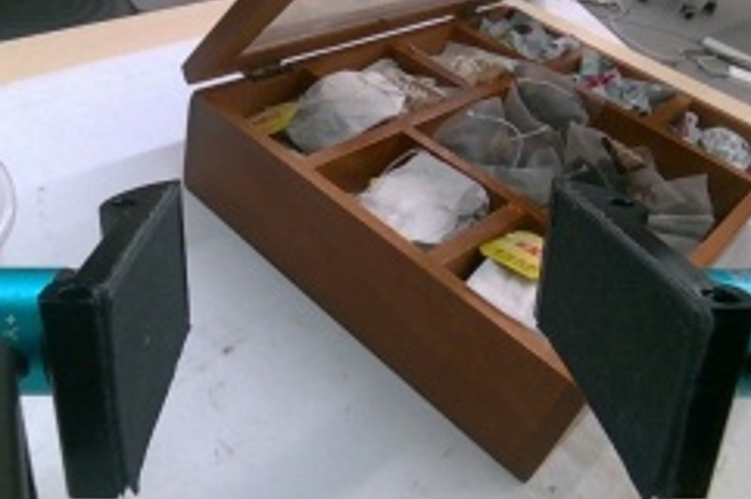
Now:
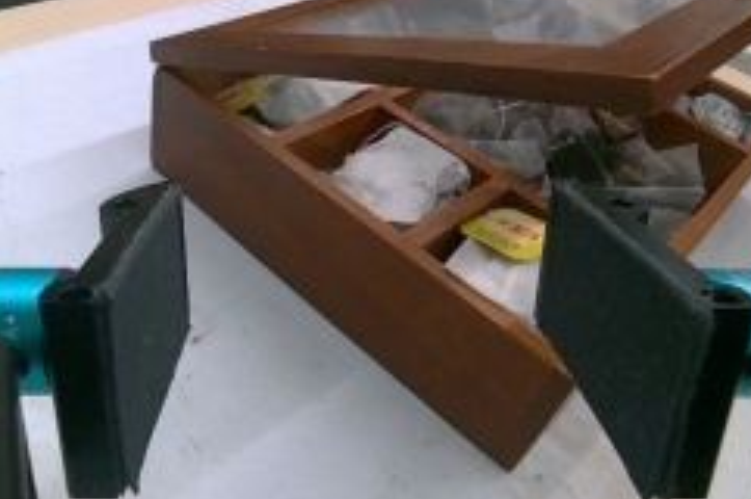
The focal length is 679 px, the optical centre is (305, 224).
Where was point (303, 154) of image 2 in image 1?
[332, 177]
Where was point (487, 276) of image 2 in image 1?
[505, 293]
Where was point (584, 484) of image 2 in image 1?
[595, 496]
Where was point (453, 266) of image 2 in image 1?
[473, 284]
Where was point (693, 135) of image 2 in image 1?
[702, 166]
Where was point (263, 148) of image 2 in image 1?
[293, 170]
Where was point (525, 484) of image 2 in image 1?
[539, 494]
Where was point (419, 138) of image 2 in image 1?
[440, 164]
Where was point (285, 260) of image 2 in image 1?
[311, 277]
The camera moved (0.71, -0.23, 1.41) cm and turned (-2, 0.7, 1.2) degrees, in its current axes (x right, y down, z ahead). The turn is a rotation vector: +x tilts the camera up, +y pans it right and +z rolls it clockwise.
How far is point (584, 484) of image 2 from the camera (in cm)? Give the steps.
In image 1: (595, 496)
Lens distortion: small
Without the rotation = (595, 496) rotated by (2, -0.7, -1.2) degrees = (587, 462)
Disparity in y = 462 - 484 = -22 px
Pixels from centre = 462 - 224 = 238 px
Depth = (focal length · move down - pixels from centre · move ahead) / disparity = (679 · (-0.23) - 238 · 1.41) / (-22) = (-156.17 - 335.58) / (-22) = -491.75 / (-22) = 22.4 cm
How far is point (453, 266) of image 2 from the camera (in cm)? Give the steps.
In image 1: (473, 284)
Lens distortion: small
Without the rotation = (473, 284) rotated by (2, -0.7, -1.2) degrees = (465, 257)
Disparity in x = 465 - 453 = 12 px
Pixels from centre = 465 - 305 = 160 px
Depth = (focal length · move right - pixels from centre · move ahead) / disparity = (679 · 0.71 - 160 · 1.41) / 12 = (482.09 - 225.6) / 12 = 256.49 / 12 = 21.4 cm
